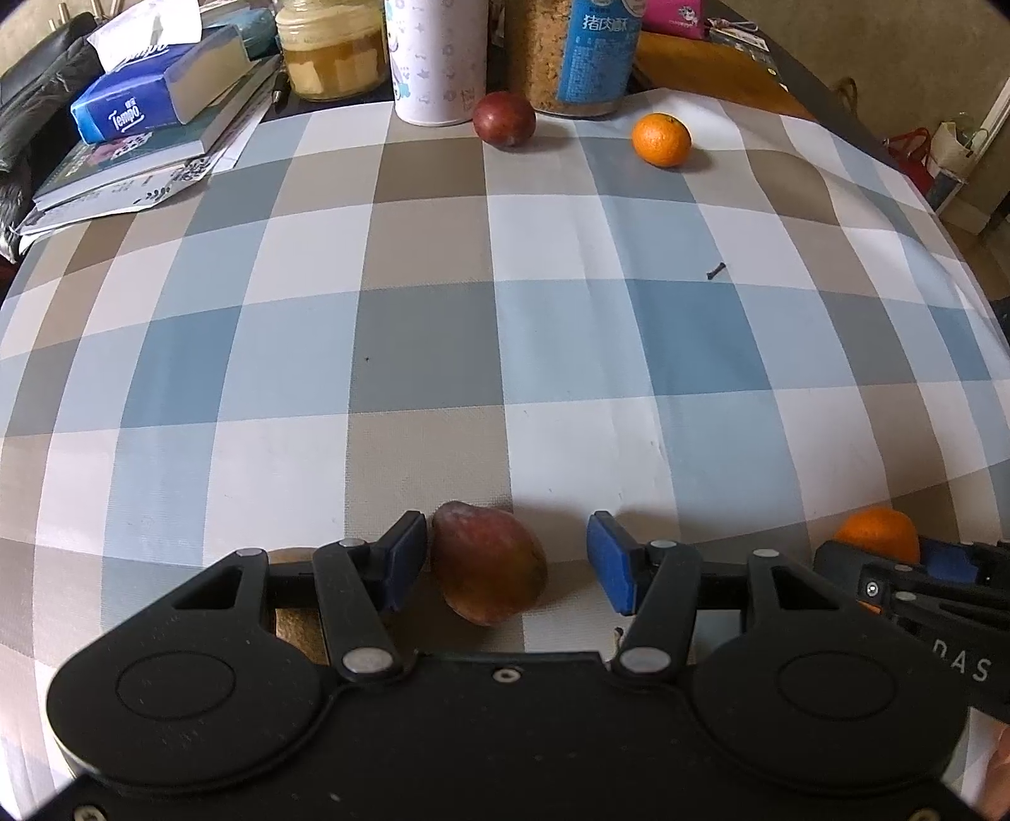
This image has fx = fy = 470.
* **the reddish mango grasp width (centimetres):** 3.6
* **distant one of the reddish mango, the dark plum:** dark plum
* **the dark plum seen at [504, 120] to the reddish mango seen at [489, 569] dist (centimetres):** 24.4
